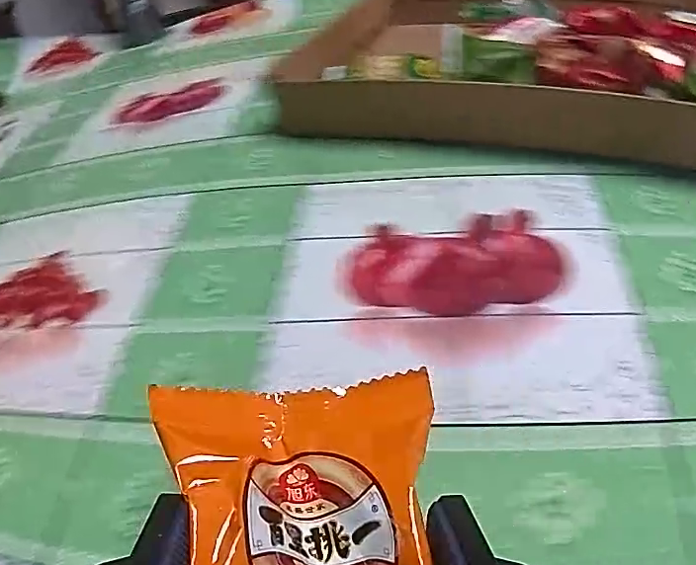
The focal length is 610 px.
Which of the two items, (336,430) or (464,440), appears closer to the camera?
(336,430)

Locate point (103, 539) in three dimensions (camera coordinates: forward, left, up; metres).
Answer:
(0.165, 0.076, -0.079)

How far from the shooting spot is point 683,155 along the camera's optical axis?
0.255 m

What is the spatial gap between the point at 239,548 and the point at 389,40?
0.407 meters

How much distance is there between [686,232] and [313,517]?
0.683 ft

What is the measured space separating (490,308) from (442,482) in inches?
2.85

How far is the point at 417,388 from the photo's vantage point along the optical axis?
0.434ft

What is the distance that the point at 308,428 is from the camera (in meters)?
0.123

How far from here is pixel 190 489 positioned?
111mm

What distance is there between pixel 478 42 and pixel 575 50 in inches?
2.14

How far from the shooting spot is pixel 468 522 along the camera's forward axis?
4.06 inches

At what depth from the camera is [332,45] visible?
37.5 cm

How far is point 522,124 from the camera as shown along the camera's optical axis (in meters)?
0.280

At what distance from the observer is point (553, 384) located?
7.34 inches

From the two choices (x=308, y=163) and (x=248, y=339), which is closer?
(x=248, y=339)

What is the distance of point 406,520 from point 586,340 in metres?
0.117

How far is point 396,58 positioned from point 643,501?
0.284 meters

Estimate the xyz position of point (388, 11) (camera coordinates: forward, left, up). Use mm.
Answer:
(450, -34, 216)

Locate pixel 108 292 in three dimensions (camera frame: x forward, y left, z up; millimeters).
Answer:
(257, 106, -3)

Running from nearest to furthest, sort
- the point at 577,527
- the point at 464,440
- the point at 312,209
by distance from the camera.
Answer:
the point at 577,527 → the point at 464,440 → the point at 312,209

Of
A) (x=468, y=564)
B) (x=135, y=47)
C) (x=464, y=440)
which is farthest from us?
(x=135, y=47)

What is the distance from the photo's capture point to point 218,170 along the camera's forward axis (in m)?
0.322
